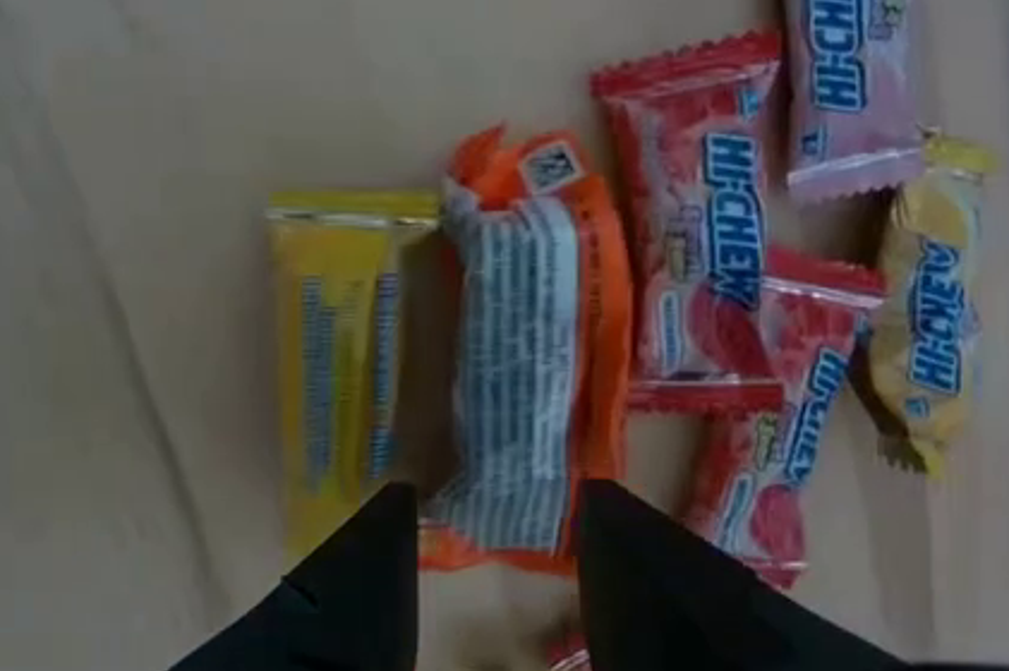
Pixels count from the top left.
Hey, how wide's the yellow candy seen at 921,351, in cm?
1.5 centimeters

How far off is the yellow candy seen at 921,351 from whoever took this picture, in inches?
5.2 inches

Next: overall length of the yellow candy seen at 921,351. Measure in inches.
2.3 inches

